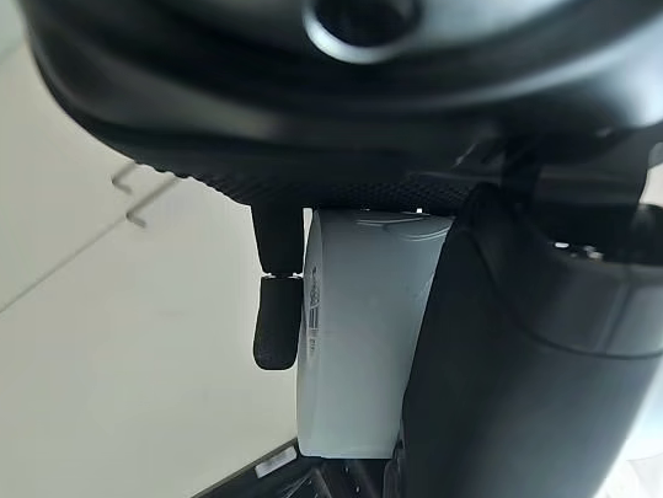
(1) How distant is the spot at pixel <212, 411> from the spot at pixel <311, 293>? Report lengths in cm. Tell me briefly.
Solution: That's roughly 47.8 cm.
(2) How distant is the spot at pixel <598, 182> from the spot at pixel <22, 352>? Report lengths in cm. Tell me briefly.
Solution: That's roughly 78.0 cm.
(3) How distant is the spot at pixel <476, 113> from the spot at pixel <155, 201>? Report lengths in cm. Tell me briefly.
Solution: That's roughly 59.2 cm.
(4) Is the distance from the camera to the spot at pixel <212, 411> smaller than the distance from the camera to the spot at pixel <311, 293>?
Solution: No.
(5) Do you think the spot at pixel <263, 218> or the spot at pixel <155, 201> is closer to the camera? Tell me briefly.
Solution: Should be the spot at pixel <263, 218>.
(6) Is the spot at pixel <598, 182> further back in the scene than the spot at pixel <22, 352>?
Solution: No.
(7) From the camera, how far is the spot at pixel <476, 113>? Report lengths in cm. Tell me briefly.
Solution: It's 4.9 cm away.
